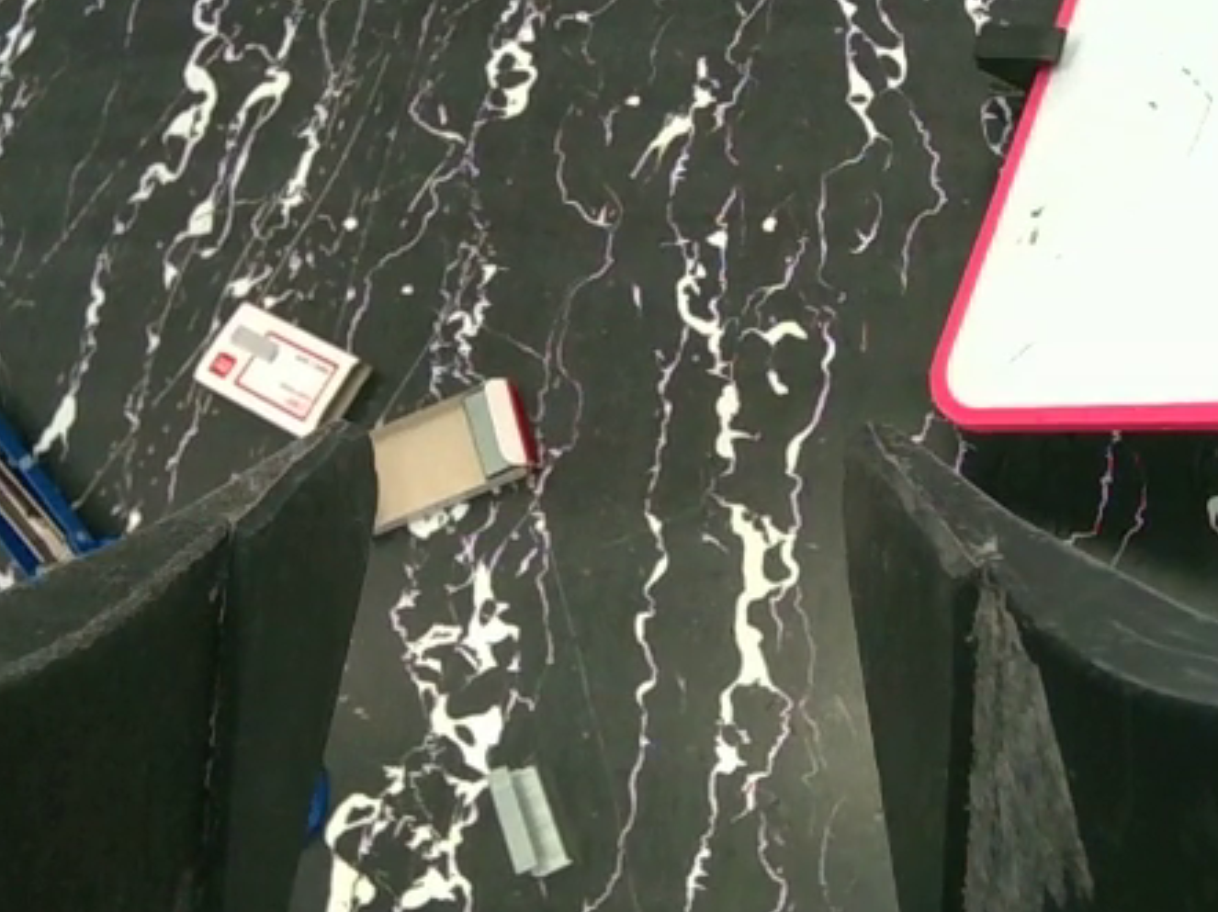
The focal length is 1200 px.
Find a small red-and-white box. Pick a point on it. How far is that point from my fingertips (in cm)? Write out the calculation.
Where the fingertips would meet: pixel (600, 451), depth ≈ 14.9 cm
Small red-and-white box: pixel (285, 365), depth ≈ 49.2 cm
Ahead = object depth − fingertip depth = 49.2 − 14.9 = 34.3 cm
Right of the fingertips ≈ -14.8 cm
Down from the fingertips ≈ 0.5 cm
Straight-line distance = √(ahead² + right² + down²) = √(34.3² + (-14.8)² + 0.5²) = 37.4 cm
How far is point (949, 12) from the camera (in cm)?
49.7
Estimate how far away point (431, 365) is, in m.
0.486
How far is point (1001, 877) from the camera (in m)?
0.084
